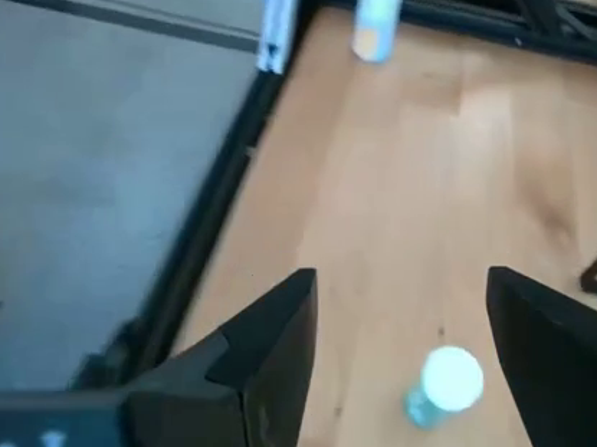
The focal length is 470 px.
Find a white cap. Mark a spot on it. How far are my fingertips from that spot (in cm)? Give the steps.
Where the fingertips would meet: pixel (413, 292), depth ~ 10.9 cm
White cap: pixel (452, 372), depth ~ 20.5 cm
Forward = object depth - fingertip depth = 20.5 - 10.9 = 9.6 cm
Right of the fingertips ~ 2.7 cm
Down from the fingertips ~ 5.2 cm
Total distance = sqrt(forward**2 + right**2 + down**2) = sqrt(9.6**2 + 2.7**2 + 5.2**2) = 11.2 cm
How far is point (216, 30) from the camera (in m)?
1.59
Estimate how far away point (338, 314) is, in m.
0.28
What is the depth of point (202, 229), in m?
0.30
